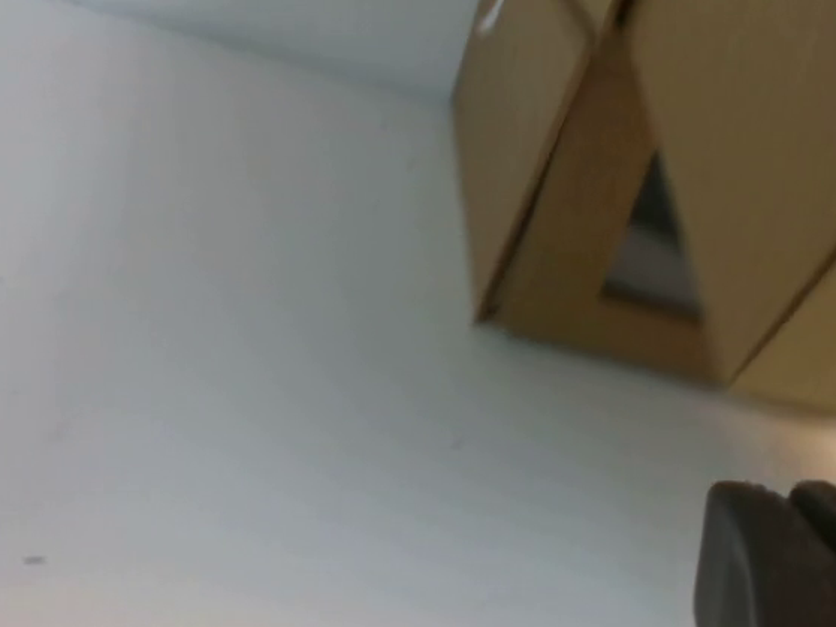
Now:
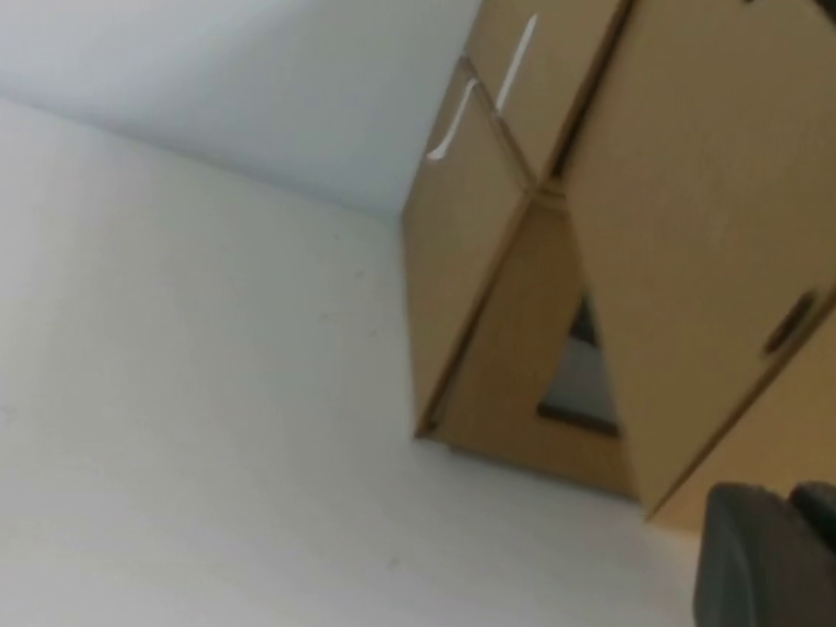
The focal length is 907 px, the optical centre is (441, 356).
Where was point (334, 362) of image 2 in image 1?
[388, 250]
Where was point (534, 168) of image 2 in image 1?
[595, 19]
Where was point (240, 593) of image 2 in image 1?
[304, 479]
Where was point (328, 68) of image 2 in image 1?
out of view
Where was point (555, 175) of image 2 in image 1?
[618, 24]
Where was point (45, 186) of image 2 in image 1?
[84, 79]
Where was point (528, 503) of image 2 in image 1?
[594, 387]
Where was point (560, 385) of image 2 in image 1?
[626, 262]
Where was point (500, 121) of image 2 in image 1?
out of view
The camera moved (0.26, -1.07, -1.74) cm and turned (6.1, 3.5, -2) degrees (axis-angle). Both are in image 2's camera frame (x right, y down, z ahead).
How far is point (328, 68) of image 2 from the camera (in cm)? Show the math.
In image 1: out of view, so can't triangulate
Depth by eye ≈ 69.2 cm
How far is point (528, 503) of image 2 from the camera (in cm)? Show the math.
In image 1: (594, 387)
Lens distortion: small
With the camera's turn undone = (594, 387) rotated by (-6.1, -3.5, 2) degrees = (536, 488)
Disparity in y = 488 − 503 = -15 px
Pixels from centre = 488 − 356 = 132 px
Depth = (focal length × move down − pixels from centre × move ahead) ÷ disparity = (907 × (-1.07) − 132 × (-1.74)) ÷ (-15) = (-970.49 − (-229.68)) ÷ (-15) = -740.81 ÷ (-15) = 49.4 cm
